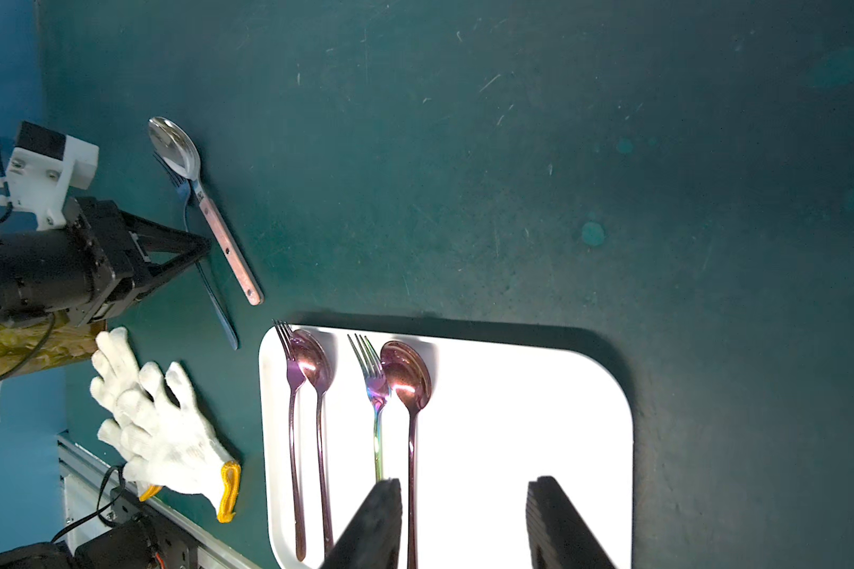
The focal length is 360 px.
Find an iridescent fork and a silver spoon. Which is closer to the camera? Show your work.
Iridescent fork: at (377, 390), depth ≈ 28.1 cm
Silver spoon: at (168, 138), depth ≈ 35.8 cm
Compare the depths: 28.1 < 35.8
Answer: iridescent fork
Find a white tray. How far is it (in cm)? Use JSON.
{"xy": [526, 414], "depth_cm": 23.0}
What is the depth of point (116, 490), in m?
0.52
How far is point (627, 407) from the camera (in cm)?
19.8
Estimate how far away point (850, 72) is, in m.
0.16
